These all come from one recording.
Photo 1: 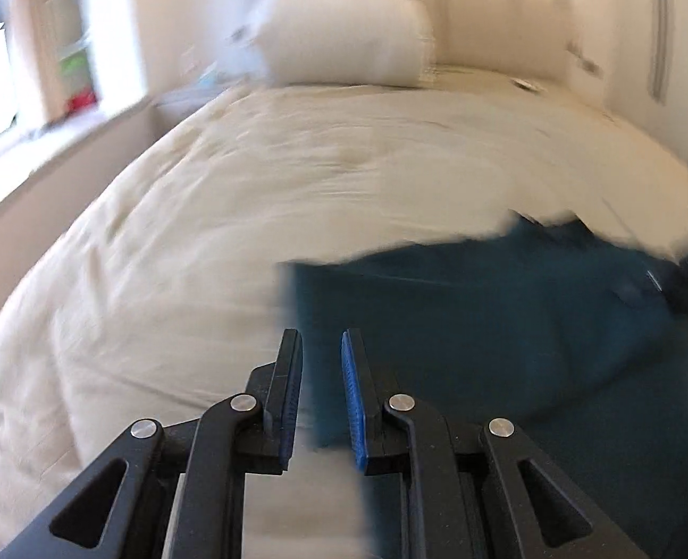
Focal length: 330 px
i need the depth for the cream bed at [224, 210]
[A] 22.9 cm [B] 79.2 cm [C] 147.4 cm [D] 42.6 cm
D
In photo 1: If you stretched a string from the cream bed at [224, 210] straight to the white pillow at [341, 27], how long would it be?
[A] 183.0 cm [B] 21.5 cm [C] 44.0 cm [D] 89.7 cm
D
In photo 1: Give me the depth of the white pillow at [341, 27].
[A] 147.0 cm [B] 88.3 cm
B
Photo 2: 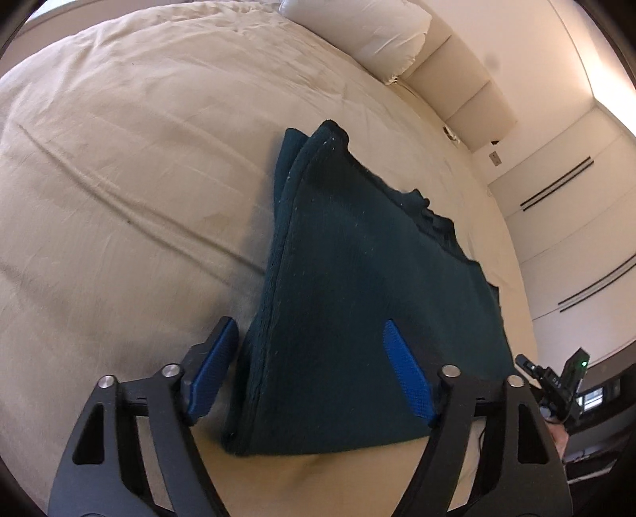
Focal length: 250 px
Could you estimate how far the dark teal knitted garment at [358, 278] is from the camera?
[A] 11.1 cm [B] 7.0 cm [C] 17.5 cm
C
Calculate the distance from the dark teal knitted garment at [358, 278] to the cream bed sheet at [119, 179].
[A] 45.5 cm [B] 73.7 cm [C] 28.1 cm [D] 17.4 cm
D
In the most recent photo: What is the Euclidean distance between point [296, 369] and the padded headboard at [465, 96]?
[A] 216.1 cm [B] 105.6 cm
A
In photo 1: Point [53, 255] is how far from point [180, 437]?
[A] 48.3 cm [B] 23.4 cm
A
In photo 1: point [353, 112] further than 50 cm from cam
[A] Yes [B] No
A
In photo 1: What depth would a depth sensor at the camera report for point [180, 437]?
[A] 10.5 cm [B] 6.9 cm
B
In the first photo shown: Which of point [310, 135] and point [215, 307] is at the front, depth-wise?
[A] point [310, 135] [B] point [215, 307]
B
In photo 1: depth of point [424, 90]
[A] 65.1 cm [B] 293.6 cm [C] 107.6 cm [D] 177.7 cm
C
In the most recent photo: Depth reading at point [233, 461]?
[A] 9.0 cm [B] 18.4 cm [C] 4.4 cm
A
